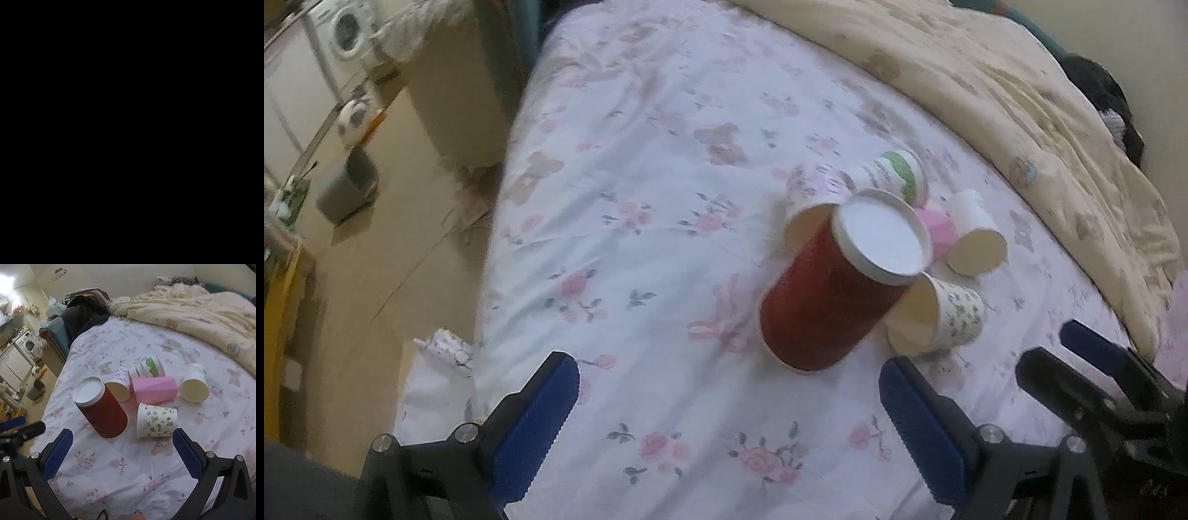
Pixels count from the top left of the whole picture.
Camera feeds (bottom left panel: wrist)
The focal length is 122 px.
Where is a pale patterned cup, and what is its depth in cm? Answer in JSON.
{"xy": [120, 384], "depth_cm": 27.3}
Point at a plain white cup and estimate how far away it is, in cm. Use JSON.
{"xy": [195, 386], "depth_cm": 22.2}
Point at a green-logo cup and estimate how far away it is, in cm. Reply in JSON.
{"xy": [148, 368], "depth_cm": 28.1}
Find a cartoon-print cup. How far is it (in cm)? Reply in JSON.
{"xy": [157, 420], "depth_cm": 19.8}
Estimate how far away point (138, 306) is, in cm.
58.5
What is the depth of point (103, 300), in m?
0.950
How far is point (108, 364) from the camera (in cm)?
42.9
